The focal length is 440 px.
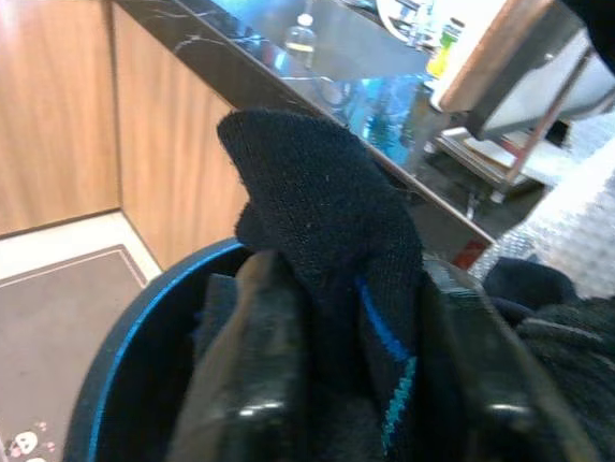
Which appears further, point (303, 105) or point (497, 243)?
point (303, 105)

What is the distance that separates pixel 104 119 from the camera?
1012mm

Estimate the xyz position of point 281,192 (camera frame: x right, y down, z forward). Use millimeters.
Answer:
(-4, -7, 76)

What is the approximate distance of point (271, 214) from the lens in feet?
0.252

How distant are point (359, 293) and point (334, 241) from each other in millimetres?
10

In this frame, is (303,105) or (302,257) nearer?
(302,257)

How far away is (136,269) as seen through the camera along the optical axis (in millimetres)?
1076

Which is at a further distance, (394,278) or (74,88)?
(74,88)

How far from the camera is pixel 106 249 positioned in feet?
3.599

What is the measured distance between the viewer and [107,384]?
7.20 inches

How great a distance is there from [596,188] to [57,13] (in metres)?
0.992

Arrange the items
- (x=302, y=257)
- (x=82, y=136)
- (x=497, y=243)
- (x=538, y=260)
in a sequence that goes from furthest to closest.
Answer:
(x=82, y=136), (x=497, y=243), (x=538, y=260), (x=302, y=257)

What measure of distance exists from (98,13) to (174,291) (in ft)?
2.912

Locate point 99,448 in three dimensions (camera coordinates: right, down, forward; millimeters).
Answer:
(-79, 83, 166)

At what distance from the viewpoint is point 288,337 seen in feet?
0.210

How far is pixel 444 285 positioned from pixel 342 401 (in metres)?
0.026

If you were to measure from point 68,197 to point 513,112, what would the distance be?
3.375 ft

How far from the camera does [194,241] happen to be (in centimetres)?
94.3

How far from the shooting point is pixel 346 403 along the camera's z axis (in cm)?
7.3

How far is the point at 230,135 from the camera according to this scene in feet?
0.269

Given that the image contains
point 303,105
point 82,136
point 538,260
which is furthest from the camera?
point 82,136

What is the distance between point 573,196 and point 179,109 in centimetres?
73.8

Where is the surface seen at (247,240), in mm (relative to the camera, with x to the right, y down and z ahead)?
(-13, 2, 93)
